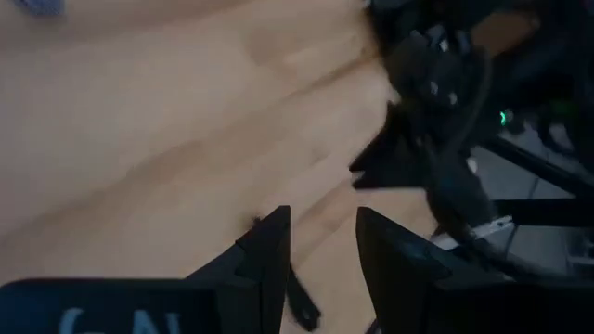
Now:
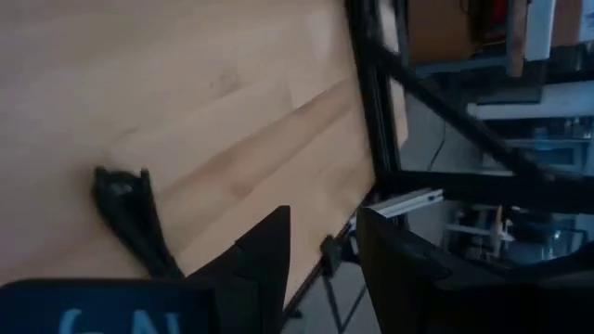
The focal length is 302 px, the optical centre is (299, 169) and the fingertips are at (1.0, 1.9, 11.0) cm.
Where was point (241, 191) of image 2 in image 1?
[334, 228]
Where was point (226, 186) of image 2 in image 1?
[325, 224]
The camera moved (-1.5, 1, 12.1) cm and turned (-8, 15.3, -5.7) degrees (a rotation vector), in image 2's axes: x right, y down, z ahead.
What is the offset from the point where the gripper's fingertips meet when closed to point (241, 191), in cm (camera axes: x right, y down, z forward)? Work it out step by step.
Same point in image 1: (334, 228)
Lens distortion: small
Corrected for the turn = (334, 228) rotated by (8, -15.3, 5.7) degrees = (249, 184)
Disparity in x = 249 − 241 = 8 px, too small to triangulate
Estimated depth ≈ 28.9 cm
Right of the camera = (x − centre x) × depth ÷ focal length = (241 − 299) × 28.9 ÷ 302 = -5.6 cm
Down from the camera = (y − centre y) × depth ÷ focal length = (191 − 169) × 28.9 ÷ 302 = 2.1 cm
Offset = (right, down, depth) − fingertips = (-5.6, 2.1, 28.9) − (1.0, 1.9, 11.0) = (-6.6, 0.2, 17.9) cm
Between the fingers? no
